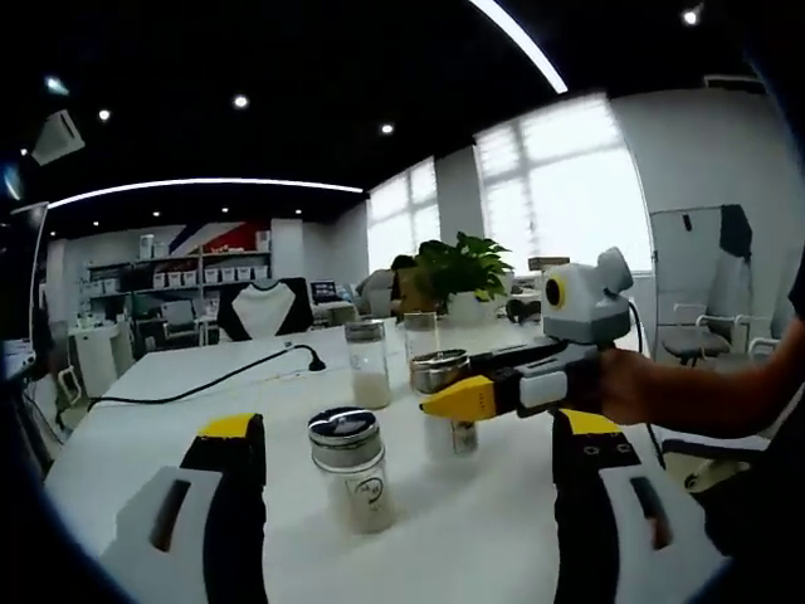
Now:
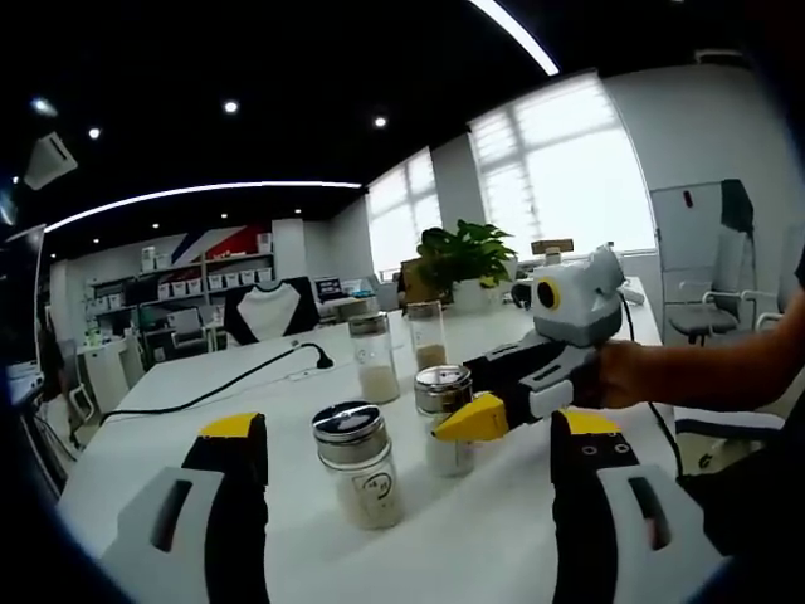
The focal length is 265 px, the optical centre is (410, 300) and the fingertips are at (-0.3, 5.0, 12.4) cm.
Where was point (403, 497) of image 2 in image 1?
[394, 503]
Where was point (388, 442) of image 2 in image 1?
[381, 448]
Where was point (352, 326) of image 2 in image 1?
[348, 331]
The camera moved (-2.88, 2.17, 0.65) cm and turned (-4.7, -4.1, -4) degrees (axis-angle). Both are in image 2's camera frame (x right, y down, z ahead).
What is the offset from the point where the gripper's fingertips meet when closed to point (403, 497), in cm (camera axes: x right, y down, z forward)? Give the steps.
Same point in image 1: (394, 503)
Lens distortion: too large to triangulate
Estimated depth ≈ 16.5 cm
Right of the camera ≈ -0.6 cm
Down from the camera ≈ 15.3 cm
Offset = (right, down, depth) − fingertips = (-0.6, 15.3, 16.5) − (-0.3, 5.0, 12.4) = (-0.3, 10.3, 4.1) cm
Is that point where the fingertips would close? no
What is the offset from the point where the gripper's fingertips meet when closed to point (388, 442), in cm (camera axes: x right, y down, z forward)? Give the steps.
Same point in image 1: (381, 448)
Lens distortion: too large to triangulate
Estimated depth ≈ 14.6 cm
Right of the camera ≈ -1.4 cm
Down from the camera ≈ 8.7 cm
Offset = (right, down, depth) − fingertips = (-1.4, 8.7, 14.6) − (-0.3, 5.0, 12.4) = (-1.1, 3.7, 2.2) cm
Is that point where the fingertips would close? no
